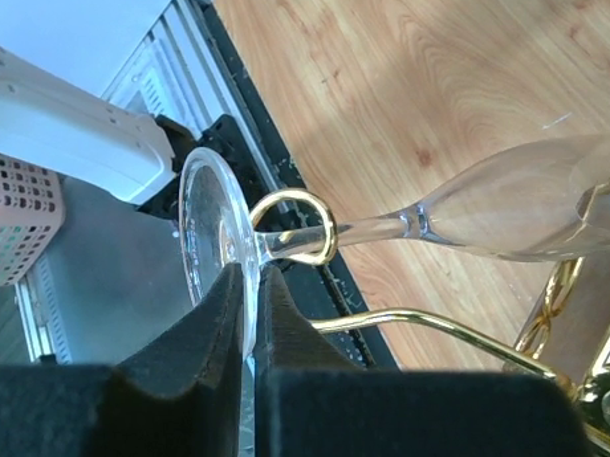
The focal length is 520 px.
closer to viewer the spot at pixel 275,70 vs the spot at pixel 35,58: The spot at pixel 275,70
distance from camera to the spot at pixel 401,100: 46.3 cm
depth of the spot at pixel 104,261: 73.3 cm
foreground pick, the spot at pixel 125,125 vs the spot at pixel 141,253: The spot at pixel 125,125
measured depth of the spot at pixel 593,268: 36.0 cm
